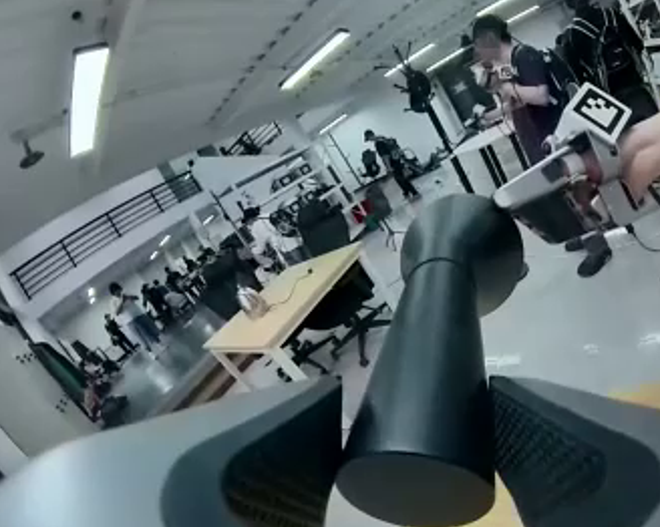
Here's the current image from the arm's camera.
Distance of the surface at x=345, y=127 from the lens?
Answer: 551.3 cm
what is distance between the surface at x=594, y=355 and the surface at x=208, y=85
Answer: 421.3 cm
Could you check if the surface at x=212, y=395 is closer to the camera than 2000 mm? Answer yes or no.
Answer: no
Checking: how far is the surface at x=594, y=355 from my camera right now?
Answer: 111.1 cm
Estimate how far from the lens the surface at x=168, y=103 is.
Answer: 302.4 cm
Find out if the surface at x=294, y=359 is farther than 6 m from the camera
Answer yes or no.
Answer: no
